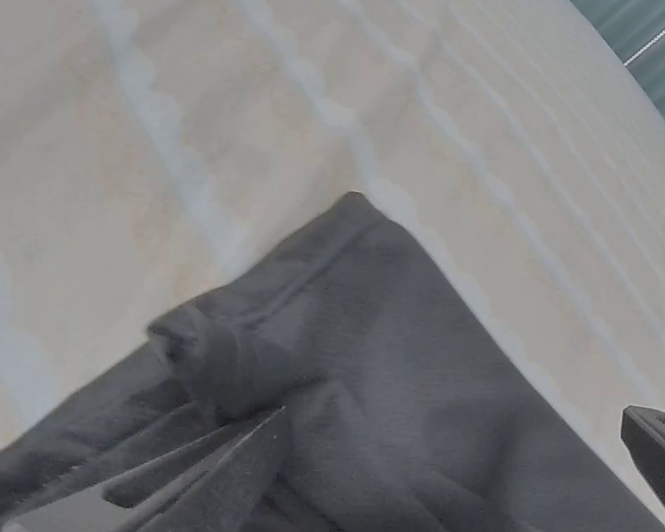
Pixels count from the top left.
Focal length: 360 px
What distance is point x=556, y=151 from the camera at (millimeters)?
The depth is 252mm.
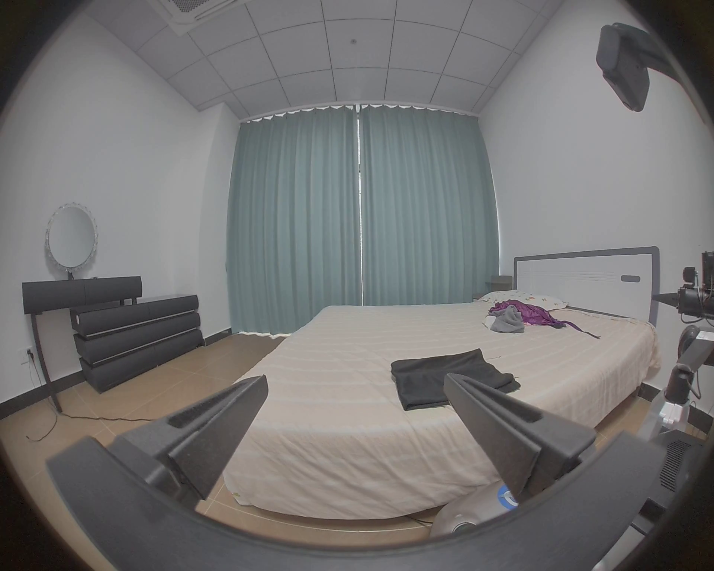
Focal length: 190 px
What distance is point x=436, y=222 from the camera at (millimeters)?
The depth is 1994mm.
